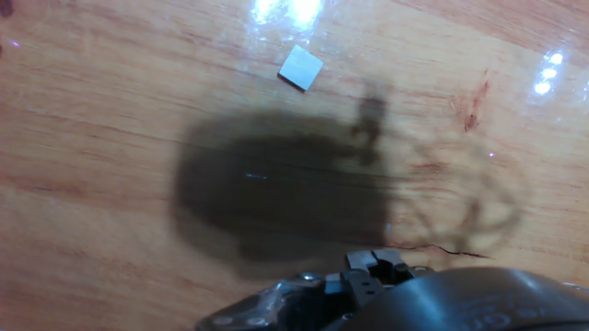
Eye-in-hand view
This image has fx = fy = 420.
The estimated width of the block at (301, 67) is 3.0 centimetres.
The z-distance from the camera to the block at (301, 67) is 36.6 centimetres.
